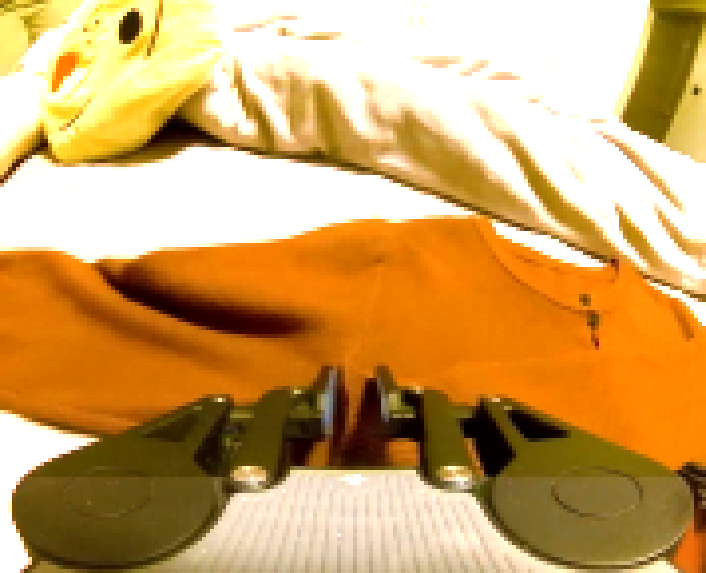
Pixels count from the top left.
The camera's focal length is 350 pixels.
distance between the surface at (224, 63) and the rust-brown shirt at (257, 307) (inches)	13
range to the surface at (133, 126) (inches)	11
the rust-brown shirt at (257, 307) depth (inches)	7
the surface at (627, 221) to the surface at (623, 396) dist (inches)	10
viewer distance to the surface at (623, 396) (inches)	7
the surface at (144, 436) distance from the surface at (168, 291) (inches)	5
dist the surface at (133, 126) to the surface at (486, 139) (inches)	15
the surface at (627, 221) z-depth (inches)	12
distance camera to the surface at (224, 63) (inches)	13
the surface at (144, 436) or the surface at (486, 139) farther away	surface at (486, 139)
